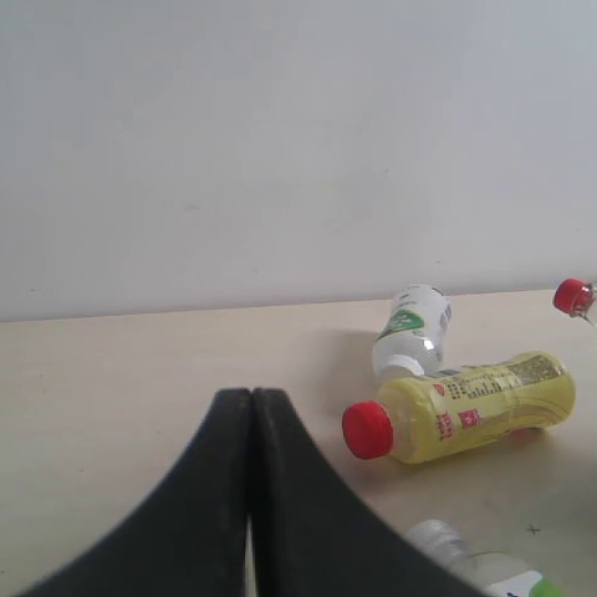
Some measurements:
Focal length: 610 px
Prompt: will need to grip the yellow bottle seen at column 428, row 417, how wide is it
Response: 5.8 cm, roughly.

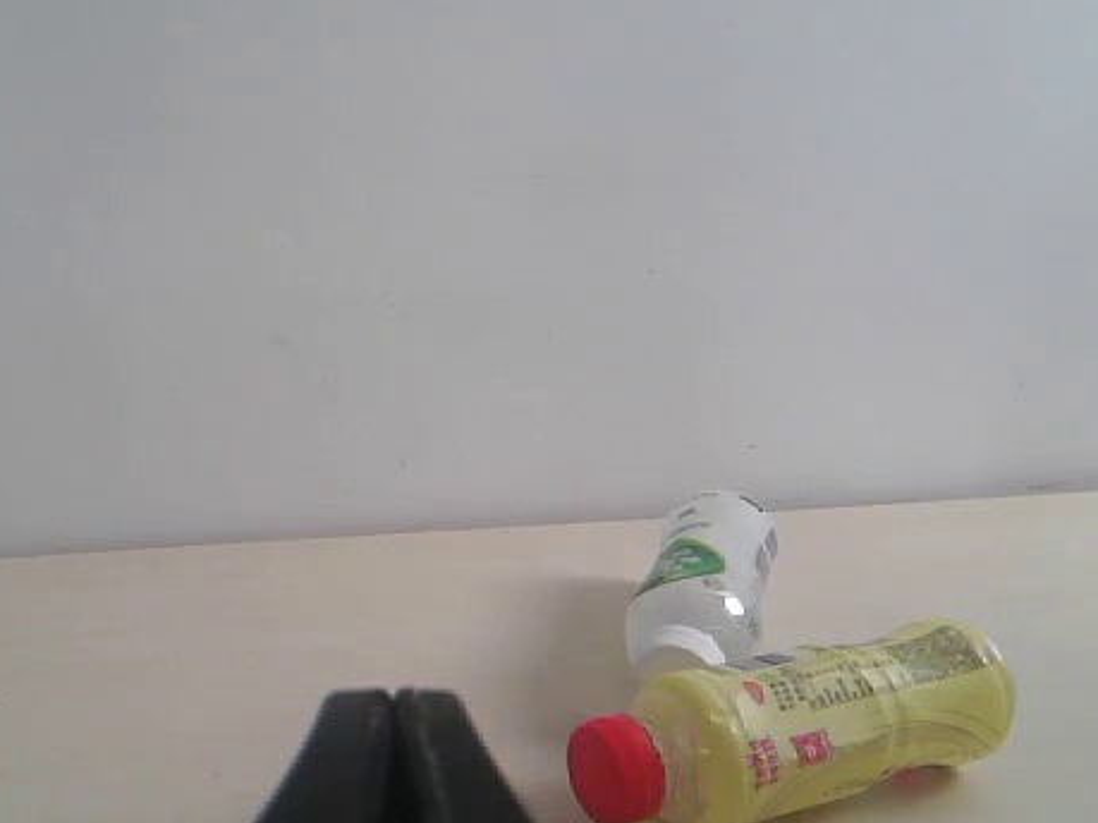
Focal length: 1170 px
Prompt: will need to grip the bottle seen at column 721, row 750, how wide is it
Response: 5.8 cm, roughly.

